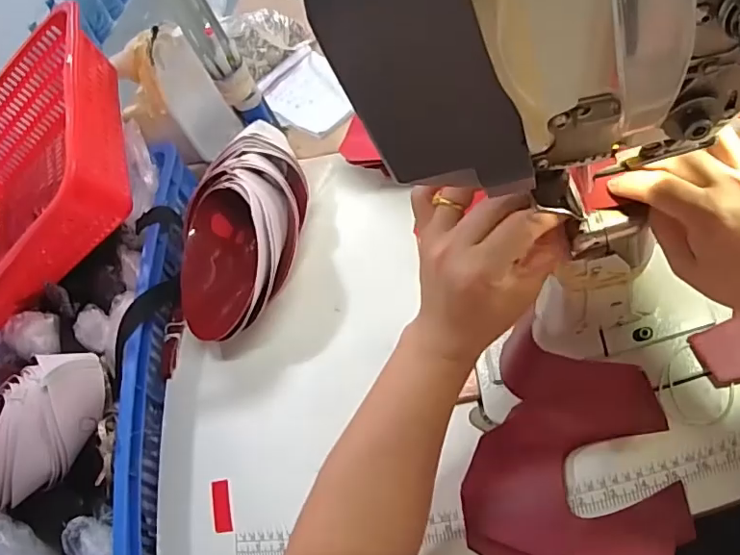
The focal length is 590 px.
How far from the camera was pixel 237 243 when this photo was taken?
0.697 metres

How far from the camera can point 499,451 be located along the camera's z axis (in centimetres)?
44.9

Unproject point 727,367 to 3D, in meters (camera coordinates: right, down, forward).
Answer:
(0.286, 0.084, 0.418)

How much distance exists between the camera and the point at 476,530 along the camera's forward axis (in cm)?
43.3

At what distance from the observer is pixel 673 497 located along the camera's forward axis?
0.379 metres

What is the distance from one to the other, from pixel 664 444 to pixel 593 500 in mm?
71

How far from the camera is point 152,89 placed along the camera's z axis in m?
0.721

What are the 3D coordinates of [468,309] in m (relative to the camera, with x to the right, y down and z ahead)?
(0.056, 0.019, 0.338)

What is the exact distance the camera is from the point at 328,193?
2.287ft

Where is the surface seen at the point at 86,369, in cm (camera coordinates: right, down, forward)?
(-29.4, 10.1, 55.2)

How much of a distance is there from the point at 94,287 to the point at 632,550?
0.652 m

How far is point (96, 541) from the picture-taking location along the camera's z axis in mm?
501

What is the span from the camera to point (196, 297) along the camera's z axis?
0.650 metres

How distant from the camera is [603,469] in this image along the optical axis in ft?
1.395
